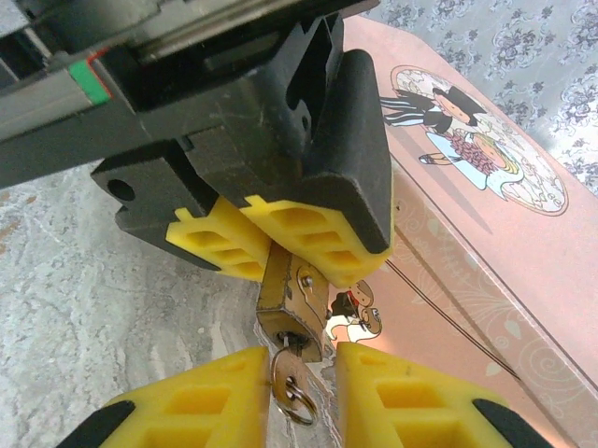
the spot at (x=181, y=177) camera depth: 7.2 cm
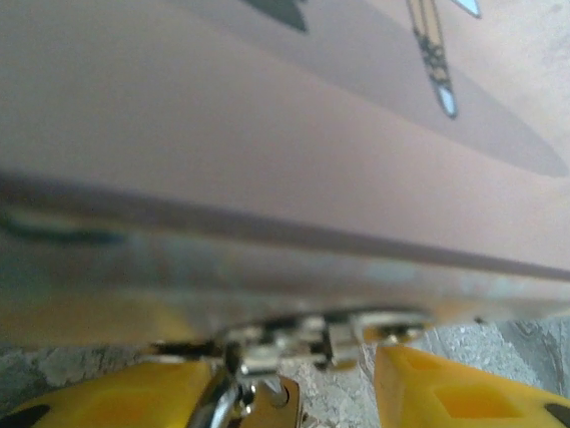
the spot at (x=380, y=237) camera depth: 3.0 cm
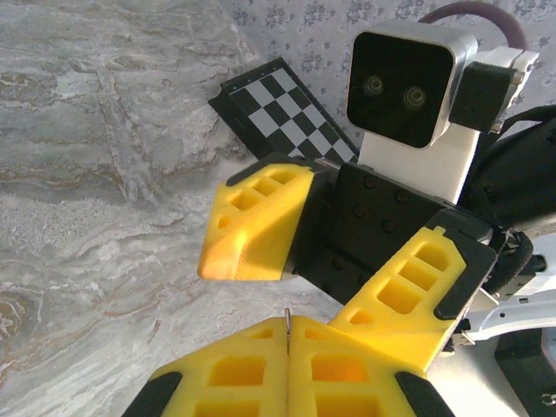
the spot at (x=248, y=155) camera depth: 51.3 cm
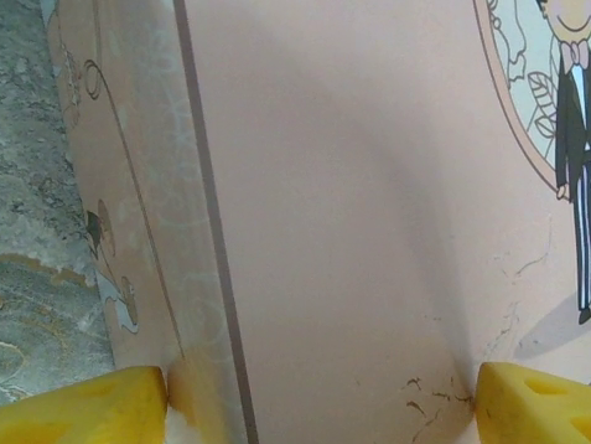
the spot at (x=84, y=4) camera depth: 8.5 cm
